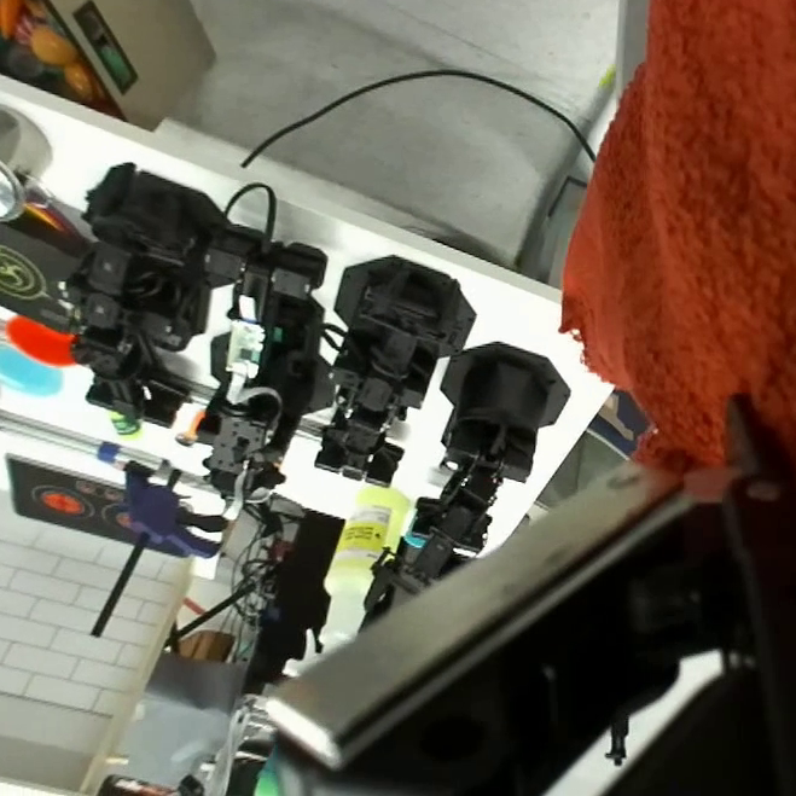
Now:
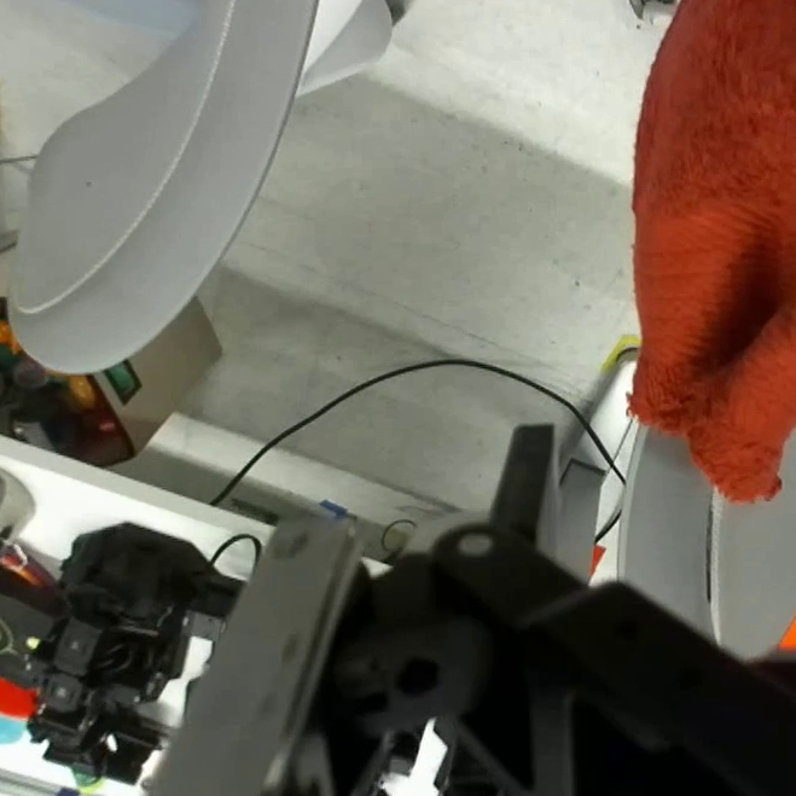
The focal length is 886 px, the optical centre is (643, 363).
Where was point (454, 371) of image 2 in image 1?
[451, 82]
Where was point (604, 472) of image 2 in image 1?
hidden
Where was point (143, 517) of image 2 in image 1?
[157, 166]
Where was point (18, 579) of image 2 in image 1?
[44, 223]
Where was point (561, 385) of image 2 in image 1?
[559, 102]
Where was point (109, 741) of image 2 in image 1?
[143, 388]
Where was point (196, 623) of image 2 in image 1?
[217, 261]
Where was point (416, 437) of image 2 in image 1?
[414, 154]
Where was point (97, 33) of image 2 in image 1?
out of view
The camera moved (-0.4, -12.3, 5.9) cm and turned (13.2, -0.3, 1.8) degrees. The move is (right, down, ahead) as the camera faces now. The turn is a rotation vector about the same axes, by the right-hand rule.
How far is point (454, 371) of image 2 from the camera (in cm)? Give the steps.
Same point in image 1: (451, 82)
Lens distortion: small
Without the rotation = (451, 82) rotated by (-13.2, 0.3, -1.8) degrees = (459, 301)
Parallax in y = 301 - 371 = -70 px
Pixels from centre = 301 - 363 = -62 px
Depth = (focal length * move down - pixels from centre * move ahead) / parallax = (886 * (-12.3) - (-62) * 5.9) / (-70) = (-10897.8 - (-365.8)) / (-70) = -10532 / (-70) = 150.5 cm
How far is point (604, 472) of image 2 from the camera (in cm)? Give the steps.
Same point in image 1: hidden, so can't triangulate
Estimated depth ~ 152.3 cm
